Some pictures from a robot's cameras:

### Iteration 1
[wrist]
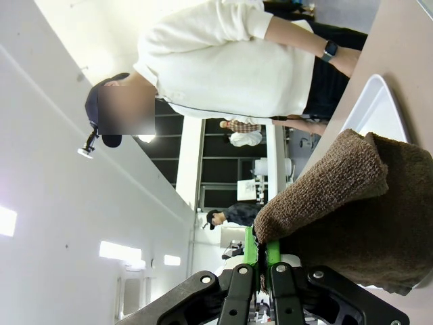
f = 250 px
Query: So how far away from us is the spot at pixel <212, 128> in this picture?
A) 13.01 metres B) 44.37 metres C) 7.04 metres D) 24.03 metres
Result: C
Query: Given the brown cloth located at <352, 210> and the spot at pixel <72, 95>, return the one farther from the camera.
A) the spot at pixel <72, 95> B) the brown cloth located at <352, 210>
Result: A
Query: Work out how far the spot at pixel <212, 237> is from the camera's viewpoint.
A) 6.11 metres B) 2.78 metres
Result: A

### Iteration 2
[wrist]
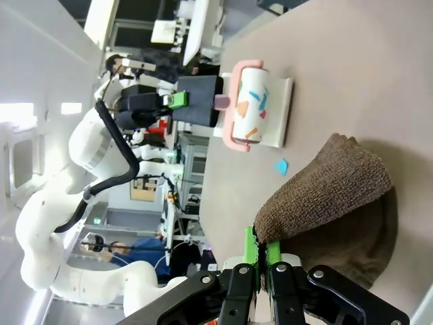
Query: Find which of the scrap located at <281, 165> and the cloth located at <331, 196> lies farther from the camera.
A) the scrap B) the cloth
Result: A
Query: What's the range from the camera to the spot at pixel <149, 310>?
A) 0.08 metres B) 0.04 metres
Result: A
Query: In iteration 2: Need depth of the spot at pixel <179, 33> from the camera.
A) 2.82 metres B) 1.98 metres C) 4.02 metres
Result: C
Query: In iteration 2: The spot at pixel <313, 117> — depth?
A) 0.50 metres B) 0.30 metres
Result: B
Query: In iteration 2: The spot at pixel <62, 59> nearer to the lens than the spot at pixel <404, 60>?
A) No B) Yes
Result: A
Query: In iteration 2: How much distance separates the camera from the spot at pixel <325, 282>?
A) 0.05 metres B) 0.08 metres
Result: B
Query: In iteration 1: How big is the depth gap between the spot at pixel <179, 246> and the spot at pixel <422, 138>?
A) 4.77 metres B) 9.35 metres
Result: A
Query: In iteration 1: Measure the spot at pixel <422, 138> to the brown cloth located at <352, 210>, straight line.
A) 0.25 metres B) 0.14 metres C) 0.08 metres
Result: A
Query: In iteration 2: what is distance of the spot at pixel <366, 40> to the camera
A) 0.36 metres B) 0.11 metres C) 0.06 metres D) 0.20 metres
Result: D
